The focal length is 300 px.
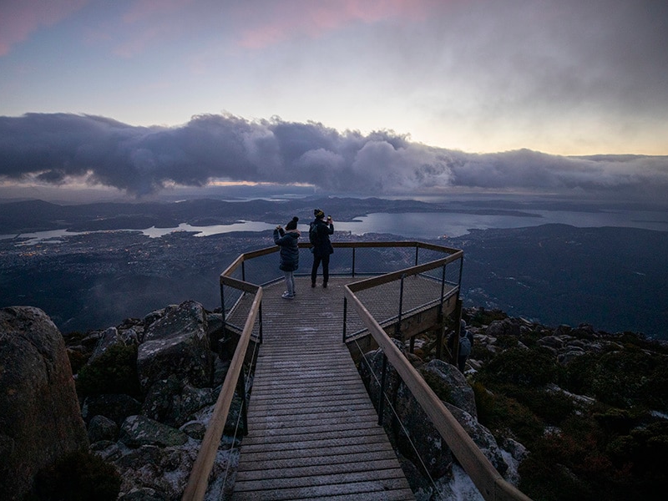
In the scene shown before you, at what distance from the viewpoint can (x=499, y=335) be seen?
68.1ft

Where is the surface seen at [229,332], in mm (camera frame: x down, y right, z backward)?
(2112, -2680, -7555)

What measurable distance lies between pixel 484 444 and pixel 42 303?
316ft

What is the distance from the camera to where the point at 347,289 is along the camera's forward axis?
620 centimetres

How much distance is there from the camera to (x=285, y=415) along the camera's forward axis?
446 centimetres

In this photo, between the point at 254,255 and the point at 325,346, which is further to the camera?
the point at 254,255

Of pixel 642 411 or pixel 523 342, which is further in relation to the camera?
pixel 523 342

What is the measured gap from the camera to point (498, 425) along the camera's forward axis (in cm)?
708

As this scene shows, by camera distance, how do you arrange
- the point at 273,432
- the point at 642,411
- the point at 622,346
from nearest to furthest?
the point at 273,432 → the point at 642,411 → the point at 622,346

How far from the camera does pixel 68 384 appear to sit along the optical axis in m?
3.94

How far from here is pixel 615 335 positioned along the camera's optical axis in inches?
948

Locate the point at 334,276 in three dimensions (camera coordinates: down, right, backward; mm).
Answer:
(1084, -26, -12010)

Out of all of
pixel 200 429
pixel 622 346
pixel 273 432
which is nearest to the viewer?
pixel 273 432

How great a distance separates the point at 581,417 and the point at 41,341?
36.9ft

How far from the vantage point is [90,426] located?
4.88 m

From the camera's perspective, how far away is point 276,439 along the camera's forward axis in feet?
13.1

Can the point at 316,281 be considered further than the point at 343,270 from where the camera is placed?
No

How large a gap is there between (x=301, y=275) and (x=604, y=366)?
12459 mm

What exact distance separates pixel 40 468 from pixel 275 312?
17.4ft

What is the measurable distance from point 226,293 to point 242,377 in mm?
4603

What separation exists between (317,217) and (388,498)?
668 cm

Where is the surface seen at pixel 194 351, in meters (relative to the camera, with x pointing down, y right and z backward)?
(2.18, -2.99, -6.28)

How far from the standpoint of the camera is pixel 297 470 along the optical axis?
3.52m
